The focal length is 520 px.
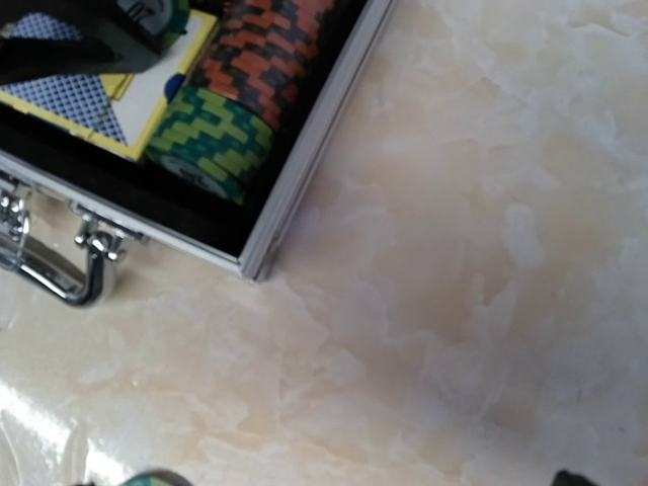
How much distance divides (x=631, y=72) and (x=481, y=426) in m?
0.162

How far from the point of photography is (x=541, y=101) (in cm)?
19.9

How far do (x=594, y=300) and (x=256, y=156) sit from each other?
0.137 metres

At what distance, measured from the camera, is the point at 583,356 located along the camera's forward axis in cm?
18.1

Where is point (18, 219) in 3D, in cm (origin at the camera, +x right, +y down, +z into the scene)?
(-11.7, -0.9, 18.5)

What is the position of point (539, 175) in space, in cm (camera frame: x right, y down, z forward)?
(8.7, -2.7, 19.4)

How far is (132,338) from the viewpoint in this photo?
194mm

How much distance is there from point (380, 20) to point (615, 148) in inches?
4.35

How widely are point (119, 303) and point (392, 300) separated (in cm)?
10.7

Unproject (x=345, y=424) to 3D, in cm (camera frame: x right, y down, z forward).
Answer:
(1.0, 6.7, 18.3)

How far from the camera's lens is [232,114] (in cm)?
16.1

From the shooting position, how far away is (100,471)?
18.6 centimetres

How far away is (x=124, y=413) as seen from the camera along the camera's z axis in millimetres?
190

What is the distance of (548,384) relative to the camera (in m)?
0.180

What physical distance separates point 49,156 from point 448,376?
16.8cm

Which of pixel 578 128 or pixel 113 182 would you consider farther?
pixel 578 128

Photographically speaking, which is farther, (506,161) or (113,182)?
(506,161)

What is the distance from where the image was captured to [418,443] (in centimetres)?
18.0

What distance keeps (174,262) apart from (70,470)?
0.314 ft

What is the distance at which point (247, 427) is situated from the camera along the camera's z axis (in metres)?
0.186
